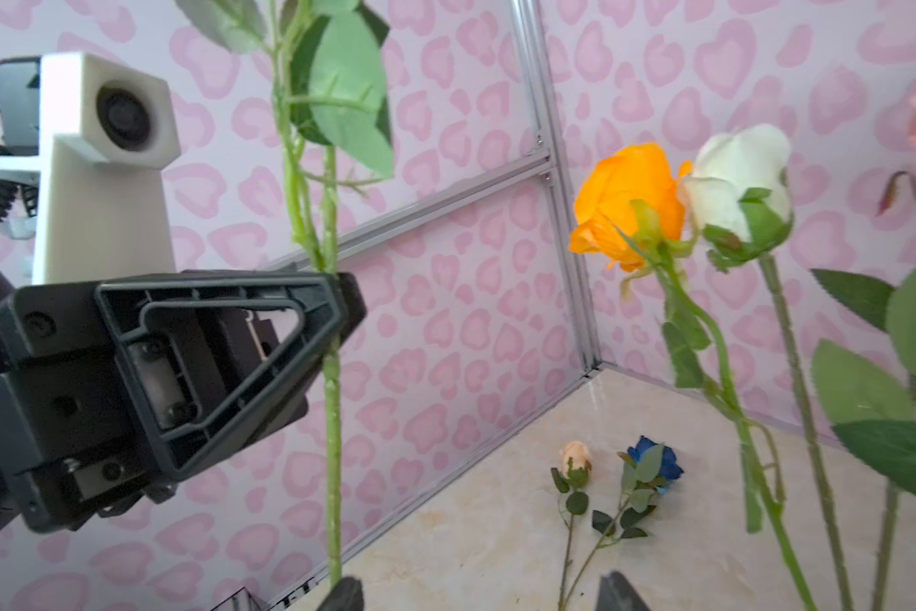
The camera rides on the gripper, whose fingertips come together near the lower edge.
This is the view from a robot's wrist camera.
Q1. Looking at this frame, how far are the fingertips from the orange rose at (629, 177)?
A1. 0.220 metres

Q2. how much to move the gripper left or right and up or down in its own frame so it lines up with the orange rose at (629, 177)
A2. 0.087 metres to the right / 0.054 metres up

